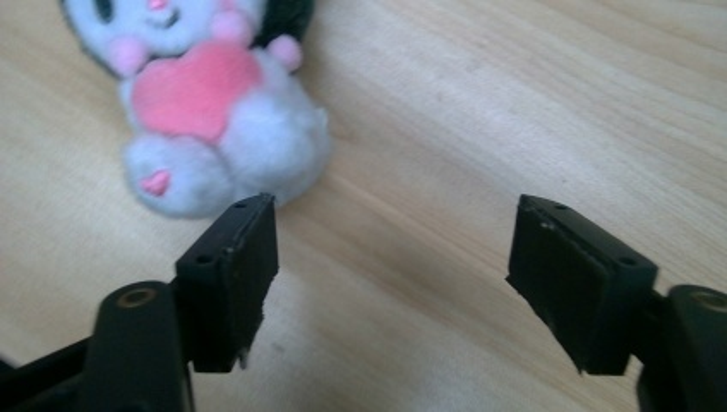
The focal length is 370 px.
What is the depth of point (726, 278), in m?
0.139
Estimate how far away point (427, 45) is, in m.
0.140
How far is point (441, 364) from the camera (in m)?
0.137
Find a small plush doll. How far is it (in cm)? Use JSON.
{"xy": [230, 141], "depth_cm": 8.9}
